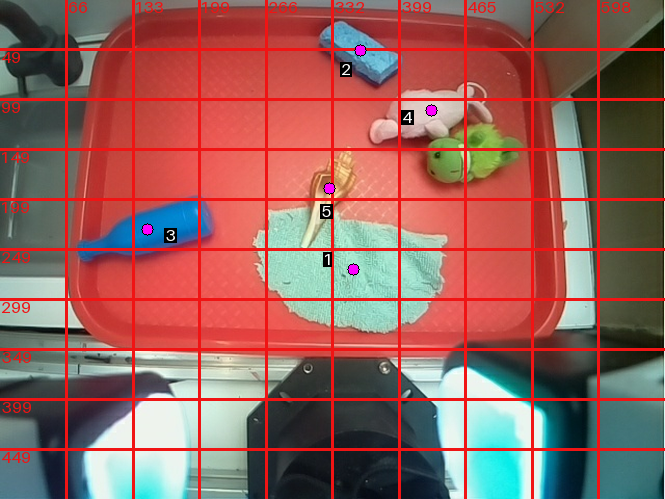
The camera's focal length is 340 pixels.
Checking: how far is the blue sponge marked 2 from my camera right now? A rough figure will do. Maybe 0.28 m.
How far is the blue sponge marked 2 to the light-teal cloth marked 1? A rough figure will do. About 0.19 m apart.
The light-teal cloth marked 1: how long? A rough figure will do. Around 0.16 m long.
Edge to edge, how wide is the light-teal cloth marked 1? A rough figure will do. I'd put it at 0.09 m.
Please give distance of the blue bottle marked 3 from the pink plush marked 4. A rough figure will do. The distance is about 0.24 m.
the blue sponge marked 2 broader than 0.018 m Yes.
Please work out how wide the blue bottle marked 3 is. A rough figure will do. Looks like 0.03 m.
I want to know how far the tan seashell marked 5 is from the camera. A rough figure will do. Maybe 0.27 m.
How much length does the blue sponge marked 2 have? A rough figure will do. That's around 0.07 m.
